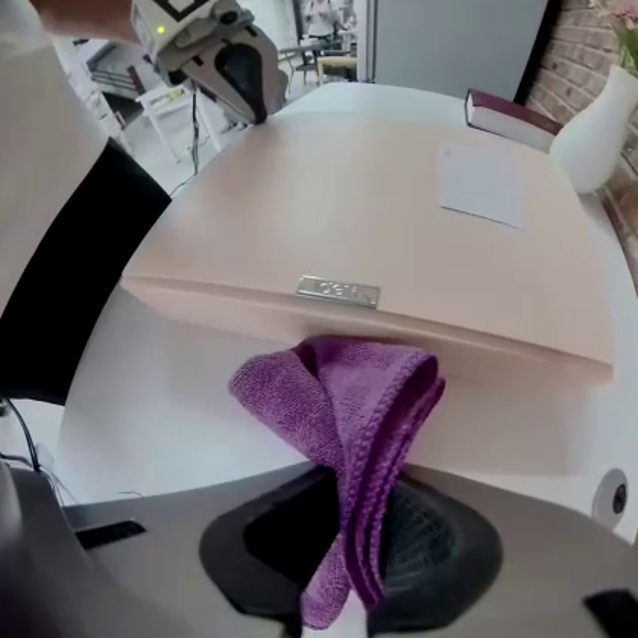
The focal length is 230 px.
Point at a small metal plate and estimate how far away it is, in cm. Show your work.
Pixel: (366, 295)
Endpoints: (299, 285), (378, 298)
Size in the image = √((378 - 299)² + (298 - 285)²) = 80 px
Real size ≈ 3.7 cm
Depth = focal length · real size / size in the image = 230 · 3.7 / 80 = 10.6 cm
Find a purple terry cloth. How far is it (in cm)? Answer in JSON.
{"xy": [348, 401], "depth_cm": 9.8}
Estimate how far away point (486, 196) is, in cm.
12.0
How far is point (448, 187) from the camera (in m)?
0.12
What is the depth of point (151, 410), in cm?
15.0
